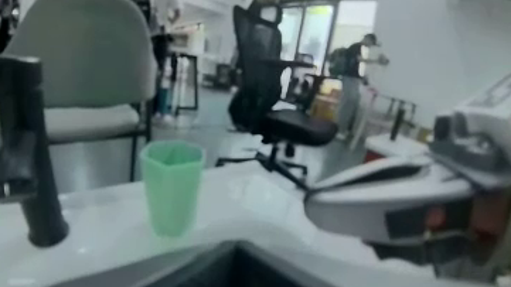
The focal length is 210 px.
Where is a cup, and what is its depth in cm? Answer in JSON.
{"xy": [174, 185], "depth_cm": 19.7}
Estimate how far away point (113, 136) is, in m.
0.66
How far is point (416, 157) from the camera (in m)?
0.15
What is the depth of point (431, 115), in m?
2.49
